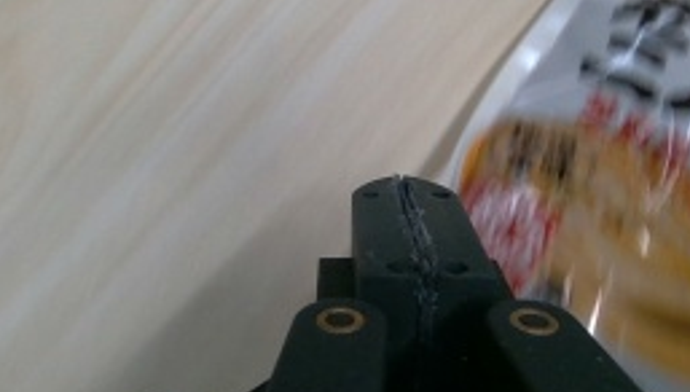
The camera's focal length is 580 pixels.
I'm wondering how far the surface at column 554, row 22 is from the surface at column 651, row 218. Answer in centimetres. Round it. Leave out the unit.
6
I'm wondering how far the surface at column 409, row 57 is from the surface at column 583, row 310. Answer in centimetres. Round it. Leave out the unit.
8
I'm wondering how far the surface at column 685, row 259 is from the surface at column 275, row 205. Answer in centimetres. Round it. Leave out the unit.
10
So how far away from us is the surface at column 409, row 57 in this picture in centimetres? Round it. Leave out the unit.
16
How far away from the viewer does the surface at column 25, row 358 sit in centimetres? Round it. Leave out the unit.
13
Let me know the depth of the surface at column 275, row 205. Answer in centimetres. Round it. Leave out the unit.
14
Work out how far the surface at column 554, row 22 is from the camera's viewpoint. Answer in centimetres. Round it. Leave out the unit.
16
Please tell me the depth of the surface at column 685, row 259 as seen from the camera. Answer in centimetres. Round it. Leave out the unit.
14
